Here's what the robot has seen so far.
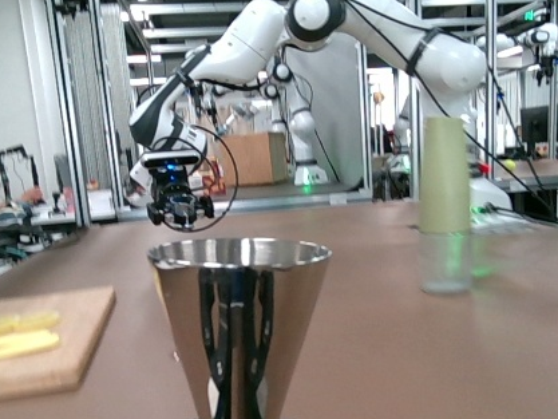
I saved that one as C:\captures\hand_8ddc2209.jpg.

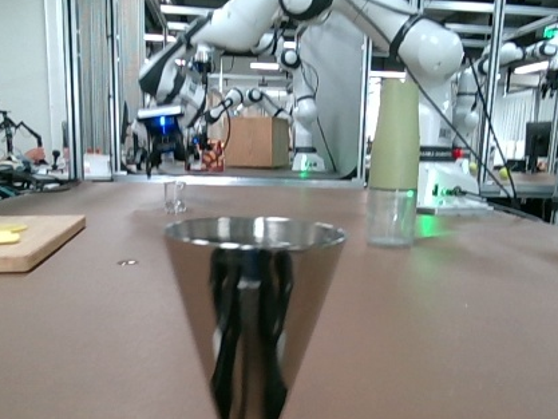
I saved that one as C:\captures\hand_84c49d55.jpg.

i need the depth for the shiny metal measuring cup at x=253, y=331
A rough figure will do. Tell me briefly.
Depth: 129 mm.

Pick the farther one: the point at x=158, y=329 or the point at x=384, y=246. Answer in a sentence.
The point at x=384, y=246 sits farther back.

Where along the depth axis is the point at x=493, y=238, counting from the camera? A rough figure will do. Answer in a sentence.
I'd say 856 mm.

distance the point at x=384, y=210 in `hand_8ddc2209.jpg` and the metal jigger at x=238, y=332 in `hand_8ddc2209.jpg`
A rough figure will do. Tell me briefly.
About 1596 mm.

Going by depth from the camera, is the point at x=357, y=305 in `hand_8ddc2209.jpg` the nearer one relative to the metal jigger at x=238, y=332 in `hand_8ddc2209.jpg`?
No

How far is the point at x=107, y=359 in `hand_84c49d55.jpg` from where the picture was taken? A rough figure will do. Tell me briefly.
Approximately 323 mm.

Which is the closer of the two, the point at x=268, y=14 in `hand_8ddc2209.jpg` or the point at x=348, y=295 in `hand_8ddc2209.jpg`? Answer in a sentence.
The nearer one is the point at x=348, y=295 in `hand_8ddc2209.jpg`.

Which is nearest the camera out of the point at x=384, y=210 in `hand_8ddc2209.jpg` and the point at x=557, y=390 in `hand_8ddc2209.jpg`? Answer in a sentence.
Pretty sure it's the point at x=557, y=390 in `hand_8ddc2209.jpg`.

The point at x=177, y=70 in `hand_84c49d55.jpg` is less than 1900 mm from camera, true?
Yes

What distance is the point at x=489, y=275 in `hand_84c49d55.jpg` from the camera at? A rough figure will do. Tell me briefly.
Around 590 mm.

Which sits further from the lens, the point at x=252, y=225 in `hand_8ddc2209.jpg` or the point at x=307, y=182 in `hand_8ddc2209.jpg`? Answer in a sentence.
It would be the point at x=307, y=182 in `hand_8ddc2209.jpg`.

